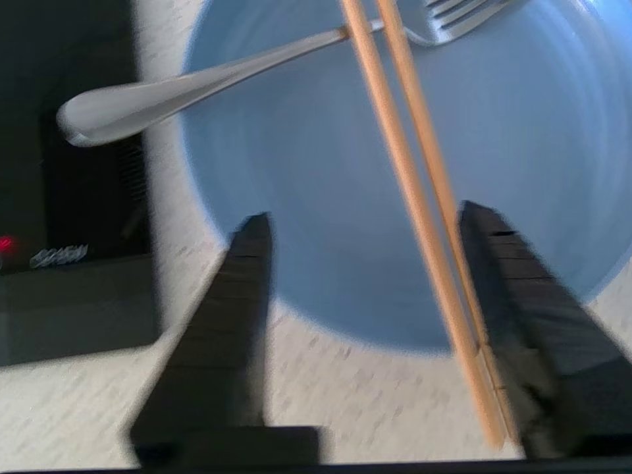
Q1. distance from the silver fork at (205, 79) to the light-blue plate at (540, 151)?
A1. 15.4 centimetres.

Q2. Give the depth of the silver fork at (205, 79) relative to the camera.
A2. 18.2 centimetres.

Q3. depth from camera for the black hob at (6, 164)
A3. 19.6 centimetres.

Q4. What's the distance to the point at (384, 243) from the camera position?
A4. 18.9 centimetres.

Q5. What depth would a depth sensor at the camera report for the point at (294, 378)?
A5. 18.6 centimetres.

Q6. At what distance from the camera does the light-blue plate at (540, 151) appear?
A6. 19.8 centimetres.

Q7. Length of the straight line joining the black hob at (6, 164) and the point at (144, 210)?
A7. 6.6 centimetres.

